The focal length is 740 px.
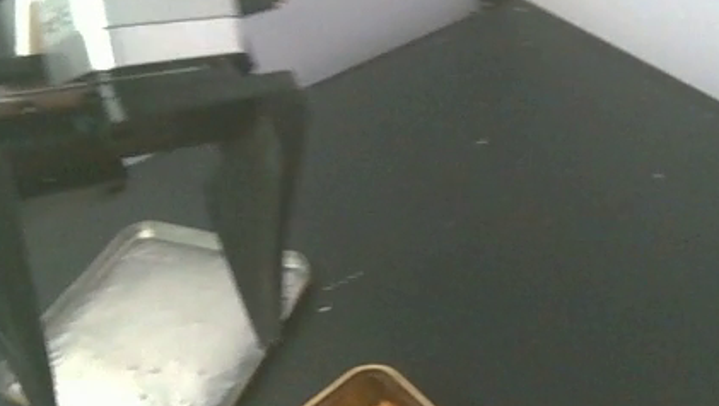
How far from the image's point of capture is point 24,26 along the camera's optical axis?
206 millimetres

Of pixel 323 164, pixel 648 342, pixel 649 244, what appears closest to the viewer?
pixel 648 342

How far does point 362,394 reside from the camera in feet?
1.478

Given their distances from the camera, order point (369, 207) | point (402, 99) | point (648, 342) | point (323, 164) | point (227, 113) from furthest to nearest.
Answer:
point (402, 99)
point (323, 164)
point (369, 207)
point (648, 342)
point (227, 113)

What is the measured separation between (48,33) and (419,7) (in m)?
0.737

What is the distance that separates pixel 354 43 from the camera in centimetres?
87.0

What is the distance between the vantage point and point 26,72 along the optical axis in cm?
21.4

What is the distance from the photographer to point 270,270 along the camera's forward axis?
0.268 meters

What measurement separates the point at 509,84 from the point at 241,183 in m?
0.519

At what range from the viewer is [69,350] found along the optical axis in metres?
0.557

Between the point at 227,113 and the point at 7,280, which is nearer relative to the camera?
the point at 7,280

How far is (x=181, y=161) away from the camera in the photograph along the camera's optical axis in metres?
0.724

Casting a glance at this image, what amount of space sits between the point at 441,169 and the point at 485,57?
0.189 m

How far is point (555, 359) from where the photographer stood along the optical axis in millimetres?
490

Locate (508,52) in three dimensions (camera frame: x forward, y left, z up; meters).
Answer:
(0.784, -0.158, 0.160)

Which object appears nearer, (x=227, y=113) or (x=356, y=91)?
(x=227, y=113)

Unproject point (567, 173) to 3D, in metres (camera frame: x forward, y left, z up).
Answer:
(0.626, -0.177, 0.025)

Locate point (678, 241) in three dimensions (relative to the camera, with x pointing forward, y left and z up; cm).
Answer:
(55.0, -23.9, -2.9)

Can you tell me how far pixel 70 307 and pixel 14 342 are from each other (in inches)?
15.47

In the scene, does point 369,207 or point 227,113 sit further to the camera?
point 369,207

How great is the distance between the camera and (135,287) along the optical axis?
59.7 cm

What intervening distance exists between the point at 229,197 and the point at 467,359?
0.278 m

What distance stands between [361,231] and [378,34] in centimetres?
35.0
